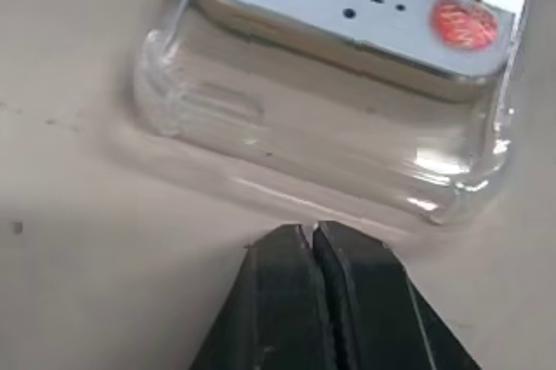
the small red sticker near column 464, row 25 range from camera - 109 mm
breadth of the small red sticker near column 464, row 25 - 11 mm
